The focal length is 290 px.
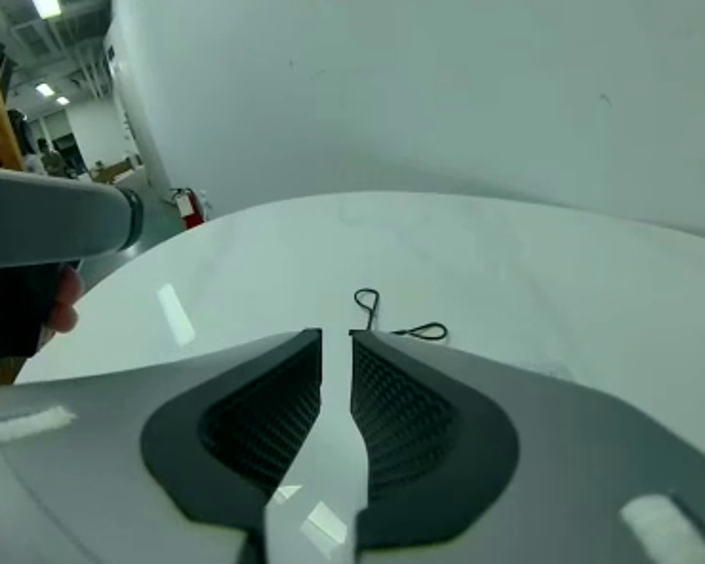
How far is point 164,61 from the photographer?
0.92m

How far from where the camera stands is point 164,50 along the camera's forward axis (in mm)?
852

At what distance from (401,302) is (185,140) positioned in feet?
4.79

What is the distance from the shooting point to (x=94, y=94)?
2.95 metres

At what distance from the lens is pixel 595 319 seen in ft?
0.60

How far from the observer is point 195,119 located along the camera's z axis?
0.95 metres

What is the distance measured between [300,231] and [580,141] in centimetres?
34.2

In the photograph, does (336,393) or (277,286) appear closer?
(336,393)

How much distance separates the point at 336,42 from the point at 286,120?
239 mm

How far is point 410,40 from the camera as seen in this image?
27.1cm

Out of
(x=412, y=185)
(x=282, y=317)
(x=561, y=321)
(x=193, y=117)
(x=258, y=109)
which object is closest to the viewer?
(x=561, y=321)

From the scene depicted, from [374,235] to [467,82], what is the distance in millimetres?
213

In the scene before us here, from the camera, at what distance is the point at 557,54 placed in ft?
0.61

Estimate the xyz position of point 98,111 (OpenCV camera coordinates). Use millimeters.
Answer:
(-4225, -2470, 3130)

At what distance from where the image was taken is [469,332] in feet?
0.68

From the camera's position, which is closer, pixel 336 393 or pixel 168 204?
pixel 336 393

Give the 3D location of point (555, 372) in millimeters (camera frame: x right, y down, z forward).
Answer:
(126, 64, 168)
